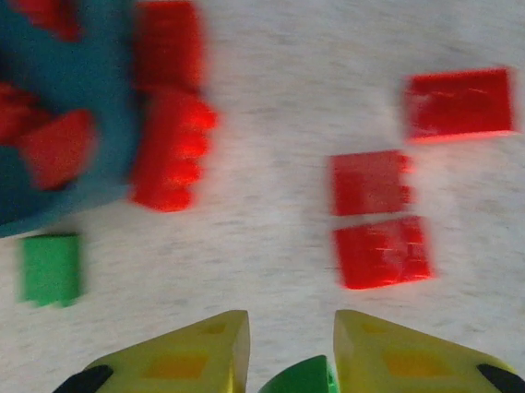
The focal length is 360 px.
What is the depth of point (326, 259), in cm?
20.3
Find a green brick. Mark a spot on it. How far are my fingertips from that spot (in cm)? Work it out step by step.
Where the fingertips would meet: at (290, 327), depth ≈ 9.3 cm
Green brick: at (51, 263), depth ≈ 21.0 cm
Ahead = object depth - fingertip depth = 21.0 - 9.3 = 11.7 cm
Right of the fingertips ≈ -13.9 cm
Down from the fingertips ≈ 0.6 cm
Distance = √(ahead² + right² + down²) = √(11.7² + (-13.9)² + 0.6²) = 18.2 cm
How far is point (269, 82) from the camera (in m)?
0.21
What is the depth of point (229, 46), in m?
0.21
